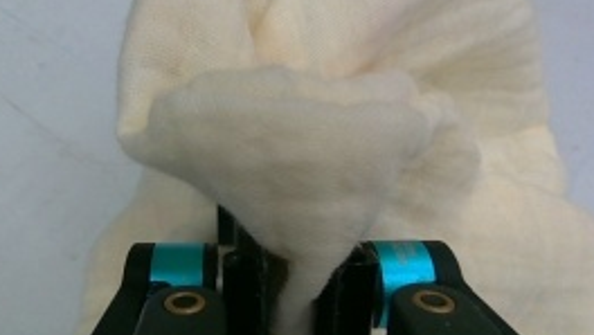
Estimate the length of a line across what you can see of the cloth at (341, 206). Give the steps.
Physical size ≈ 15.4 cm
Opposite edges: (127, 206), (574, 206)
Size in pixels = 574 - 127 = 447 px
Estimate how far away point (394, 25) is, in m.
0.126
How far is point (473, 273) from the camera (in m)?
0.149
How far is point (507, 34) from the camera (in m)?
0.142
